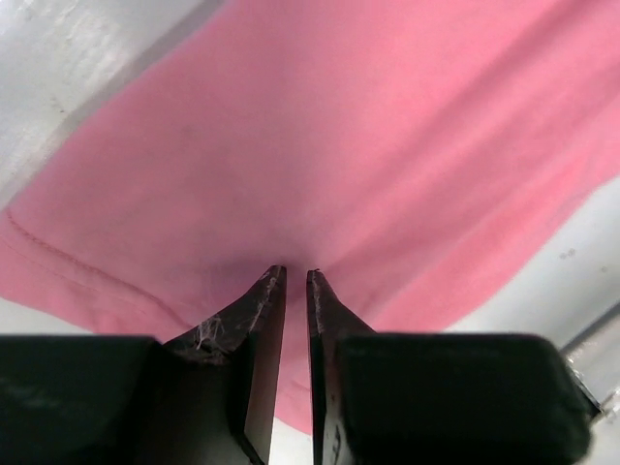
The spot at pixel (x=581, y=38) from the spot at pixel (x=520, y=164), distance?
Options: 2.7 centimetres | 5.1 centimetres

5.1 centimetres

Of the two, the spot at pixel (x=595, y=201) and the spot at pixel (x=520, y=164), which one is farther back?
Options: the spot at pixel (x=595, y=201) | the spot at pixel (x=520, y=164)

the spot at pixel (x=595, y=201)

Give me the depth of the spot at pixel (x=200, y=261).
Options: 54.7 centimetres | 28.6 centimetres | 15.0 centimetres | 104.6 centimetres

15.0 centimetres

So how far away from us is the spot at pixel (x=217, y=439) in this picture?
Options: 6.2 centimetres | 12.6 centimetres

6.2 centimetres

